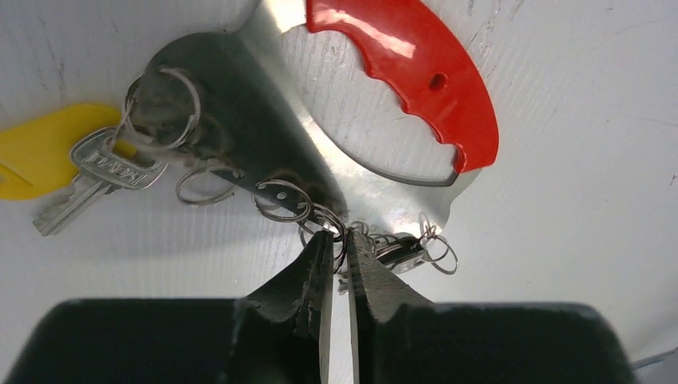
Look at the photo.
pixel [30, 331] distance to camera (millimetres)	147
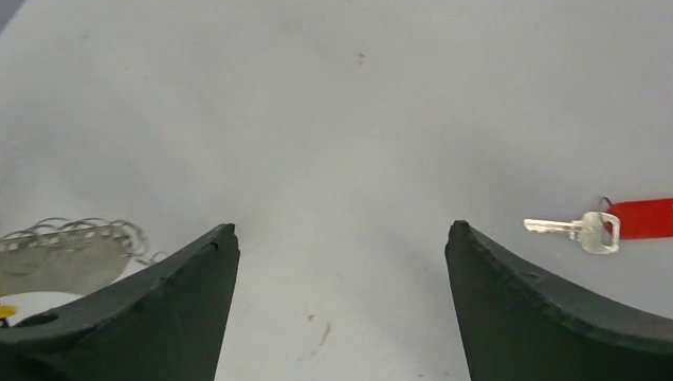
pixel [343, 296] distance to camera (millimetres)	327
